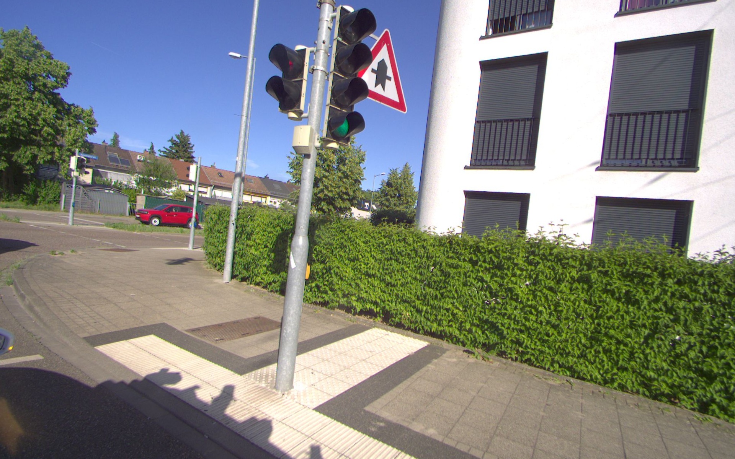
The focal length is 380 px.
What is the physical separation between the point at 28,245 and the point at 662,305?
14.1 metres

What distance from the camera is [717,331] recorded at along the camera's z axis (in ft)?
12.1

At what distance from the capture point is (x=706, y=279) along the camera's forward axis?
3726 millimetres

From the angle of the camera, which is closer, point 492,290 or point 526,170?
point 492,290

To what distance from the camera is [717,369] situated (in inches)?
142

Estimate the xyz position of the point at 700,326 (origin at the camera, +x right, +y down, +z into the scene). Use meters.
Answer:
(3.27, 0.82, 3.73)

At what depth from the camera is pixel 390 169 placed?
102 feet

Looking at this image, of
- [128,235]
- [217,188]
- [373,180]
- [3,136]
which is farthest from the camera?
[217,188]

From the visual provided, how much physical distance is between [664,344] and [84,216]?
97.5ft

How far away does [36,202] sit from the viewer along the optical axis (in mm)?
25568

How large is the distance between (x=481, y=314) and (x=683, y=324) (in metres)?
2.08

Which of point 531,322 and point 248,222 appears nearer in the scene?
point 531,322

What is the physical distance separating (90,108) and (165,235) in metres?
16.2

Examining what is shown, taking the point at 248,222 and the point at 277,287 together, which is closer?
the point at 277,287

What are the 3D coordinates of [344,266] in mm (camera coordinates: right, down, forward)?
(-393, 416, 6111)

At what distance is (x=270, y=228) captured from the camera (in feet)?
23.0

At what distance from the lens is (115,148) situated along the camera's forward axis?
52.2 m

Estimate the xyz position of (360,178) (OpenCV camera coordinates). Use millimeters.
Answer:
(-508, -3385, 21503)

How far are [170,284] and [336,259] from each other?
307 cm

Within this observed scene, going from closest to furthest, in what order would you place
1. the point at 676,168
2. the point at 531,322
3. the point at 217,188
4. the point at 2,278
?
the point at 531,322
the point at 2,278
the point at 676,168
the point at 217,188

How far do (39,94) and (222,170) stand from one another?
126ft

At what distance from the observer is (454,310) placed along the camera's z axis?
519 cm

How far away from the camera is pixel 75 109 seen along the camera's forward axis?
27.0m
